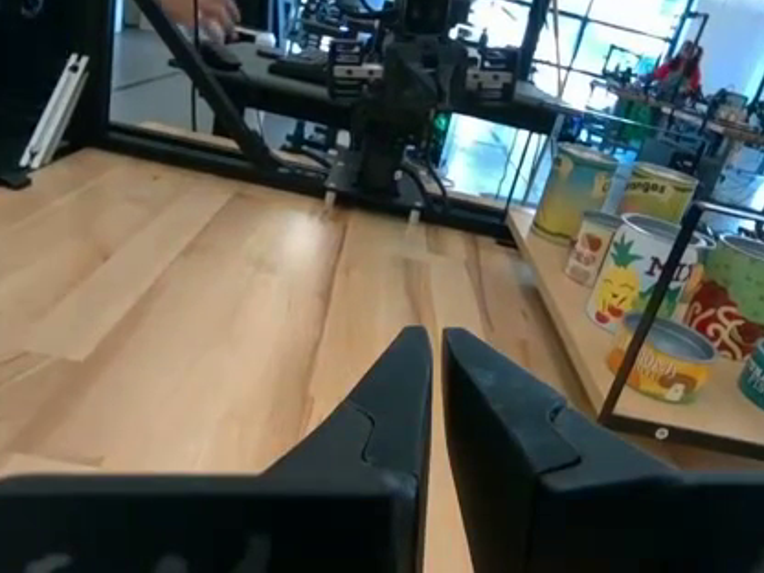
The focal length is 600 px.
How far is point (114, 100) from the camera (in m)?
0.812
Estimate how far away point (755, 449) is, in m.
0.368
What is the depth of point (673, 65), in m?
4.053
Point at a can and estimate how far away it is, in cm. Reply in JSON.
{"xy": [579, 184], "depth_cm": 61.9}
